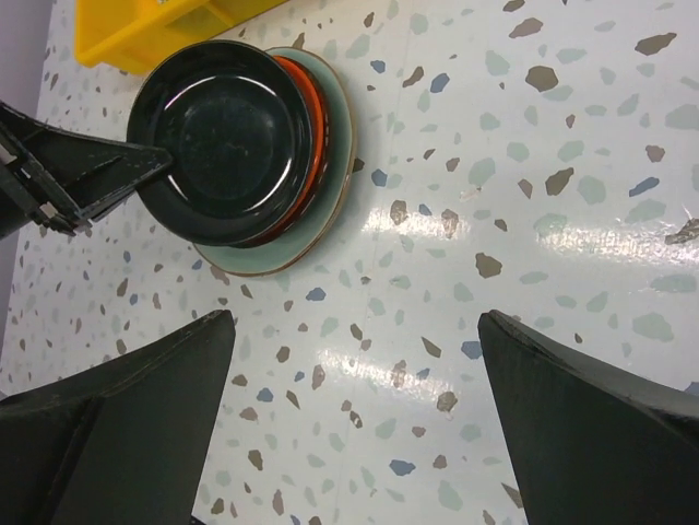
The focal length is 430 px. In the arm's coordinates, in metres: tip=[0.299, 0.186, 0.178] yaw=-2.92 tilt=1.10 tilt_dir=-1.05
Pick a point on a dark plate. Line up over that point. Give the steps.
Dark plate: pixel (220, 104)
Spot straight below the gripper: (480, 326)
Gap right in the image ≈ -0.173 m
Gap up in the image ≈ 0.171 m
Image right, in the arm's axes = (cos(yaw), sin(yaw)) = (cos(-2.92), sin(-2.92)) = (-0.976, -0.220)
Image up, in the arm's axes = (-sin(yaw), cos(yaw)) = (0.220, -0.976)
Move = gap right × image right + gap up × image up = -0.173 × (-0.976, -0.220) + 0.171 × (0.220, -0.976) = (0.206, -0.129) m
Goal = tip + move = (0.299, 0.186) + (0.206, -0.129) = (0.505, 0.057) m
Length of the move = √(0.206² + (-0.129)²) = 0.243 m
Lined up before the move (within 0.02 m)? 0.243 ≥ 0.02, so no
